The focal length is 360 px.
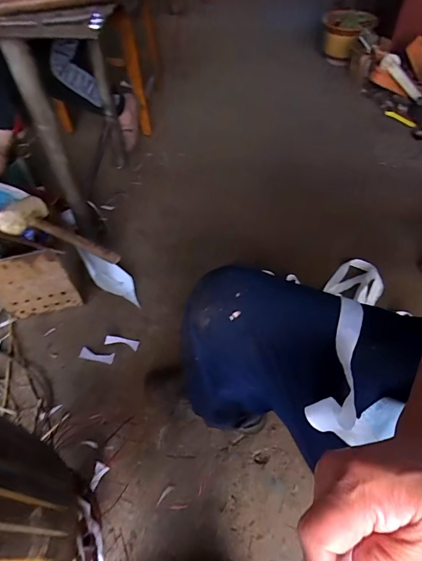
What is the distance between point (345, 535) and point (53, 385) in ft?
2.744

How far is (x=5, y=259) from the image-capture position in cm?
81.3

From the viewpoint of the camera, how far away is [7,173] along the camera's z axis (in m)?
1.177

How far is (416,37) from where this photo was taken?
1236 millimetres

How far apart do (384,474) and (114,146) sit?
4.590ft

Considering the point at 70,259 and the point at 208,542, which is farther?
the point at 70,259

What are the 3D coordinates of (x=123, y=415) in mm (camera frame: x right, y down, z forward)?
(-205, 318, 861)

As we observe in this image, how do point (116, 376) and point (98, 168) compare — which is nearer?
point (116, 376)

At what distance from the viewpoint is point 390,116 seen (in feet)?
4.834

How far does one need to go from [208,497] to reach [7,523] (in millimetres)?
541

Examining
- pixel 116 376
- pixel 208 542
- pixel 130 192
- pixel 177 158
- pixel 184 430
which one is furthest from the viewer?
pixel 177 158

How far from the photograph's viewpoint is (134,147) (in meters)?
1.429

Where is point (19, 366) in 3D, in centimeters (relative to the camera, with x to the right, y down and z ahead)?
(-47.1, 21.3, 89.9)

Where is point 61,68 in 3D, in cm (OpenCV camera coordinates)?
(-46.3, -65.7, 109.3)

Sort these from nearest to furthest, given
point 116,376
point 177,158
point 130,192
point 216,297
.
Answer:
point 216,297, point 116,376, point 130,192, point 177,158

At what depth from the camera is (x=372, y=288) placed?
99.7 centimetres

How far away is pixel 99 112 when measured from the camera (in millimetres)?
1251

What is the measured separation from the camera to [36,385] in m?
0.882

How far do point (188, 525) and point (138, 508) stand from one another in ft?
0.341

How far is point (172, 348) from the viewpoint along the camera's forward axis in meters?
0.948

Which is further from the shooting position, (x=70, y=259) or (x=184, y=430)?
(x=70, y=259)

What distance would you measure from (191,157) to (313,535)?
1.368m

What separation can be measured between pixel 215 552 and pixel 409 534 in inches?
24.82
